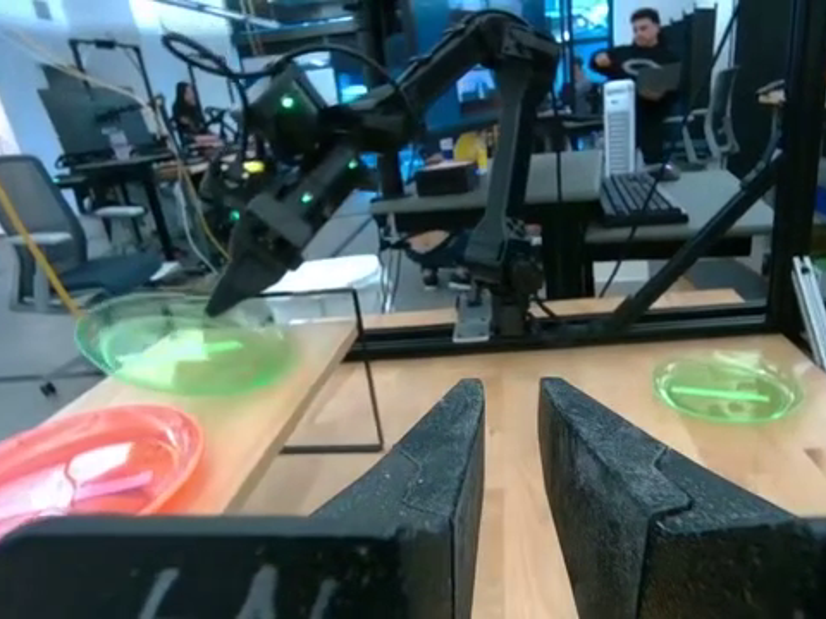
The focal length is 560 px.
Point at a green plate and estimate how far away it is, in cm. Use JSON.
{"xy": [725, 387], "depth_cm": 62.8}
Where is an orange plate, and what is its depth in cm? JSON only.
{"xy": [105, 461], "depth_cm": 34.9}
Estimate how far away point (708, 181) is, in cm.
136.0
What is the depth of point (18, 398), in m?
2.509
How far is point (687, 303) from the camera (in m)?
0.838
